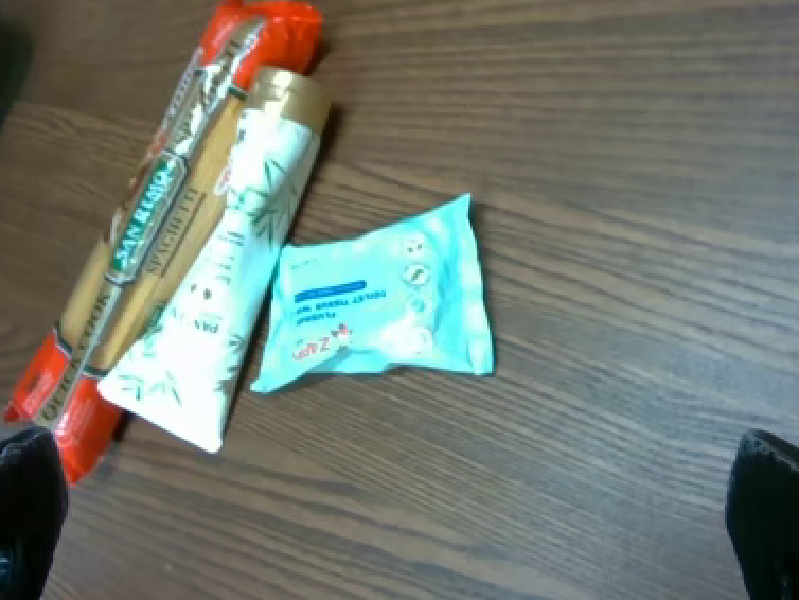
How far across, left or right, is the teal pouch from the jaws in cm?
My estimate is 0.8 centimeters to the left.
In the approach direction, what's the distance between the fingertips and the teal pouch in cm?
Looks like 21.9 centimeters.
